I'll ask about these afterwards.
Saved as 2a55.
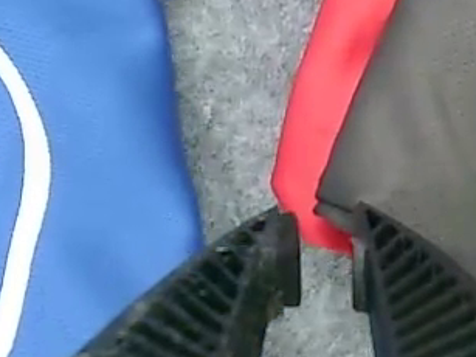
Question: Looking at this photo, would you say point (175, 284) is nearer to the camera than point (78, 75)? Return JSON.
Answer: {"result": true}

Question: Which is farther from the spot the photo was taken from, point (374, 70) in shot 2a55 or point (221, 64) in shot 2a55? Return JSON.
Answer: {"result": "point (221, 64) in shot 2a55"}

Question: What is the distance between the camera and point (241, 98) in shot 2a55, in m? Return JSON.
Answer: {"result_m": 0.183}

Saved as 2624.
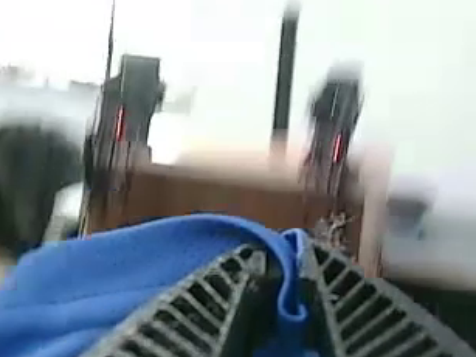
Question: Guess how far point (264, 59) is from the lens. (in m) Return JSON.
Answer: {"result_m": 1.815}

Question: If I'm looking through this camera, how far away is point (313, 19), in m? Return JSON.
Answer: {"result_m": 1.763}

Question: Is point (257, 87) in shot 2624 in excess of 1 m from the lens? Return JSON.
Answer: {"result": true}

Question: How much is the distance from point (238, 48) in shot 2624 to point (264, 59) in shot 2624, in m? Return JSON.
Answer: {"result_m": 0.076}

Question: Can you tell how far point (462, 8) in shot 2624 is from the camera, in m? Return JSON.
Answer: {"result_m": 1.638}

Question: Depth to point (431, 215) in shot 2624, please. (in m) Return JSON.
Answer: {"result_m": 1.534}

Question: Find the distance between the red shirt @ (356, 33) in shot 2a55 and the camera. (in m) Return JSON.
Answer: {"result_m": 0.165}

